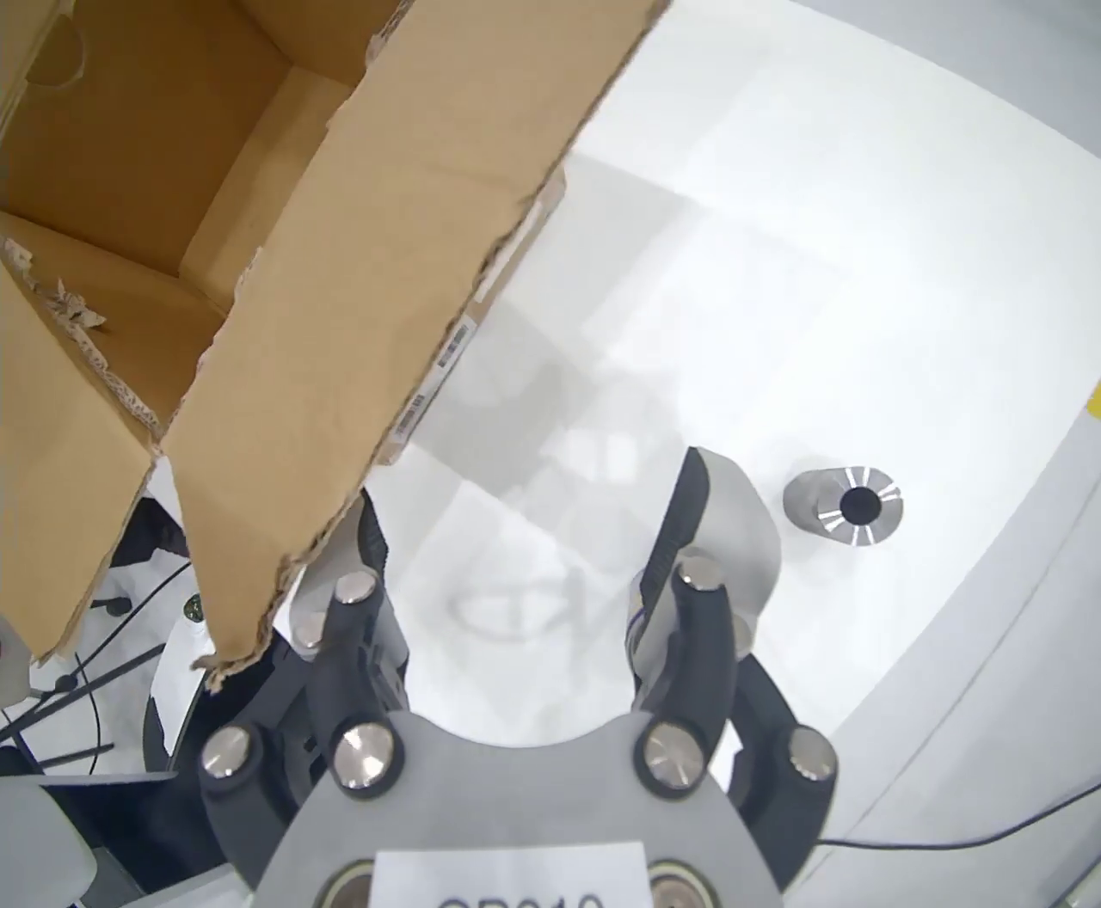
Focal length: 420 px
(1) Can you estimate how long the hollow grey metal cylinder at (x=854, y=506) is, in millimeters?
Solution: Roughly 57 millimeters.
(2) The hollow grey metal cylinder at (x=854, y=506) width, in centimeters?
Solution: roughly 4 centimeters
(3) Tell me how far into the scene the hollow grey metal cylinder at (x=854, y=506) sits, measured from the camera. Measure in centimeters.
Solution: Estimated at 19 centimeters.
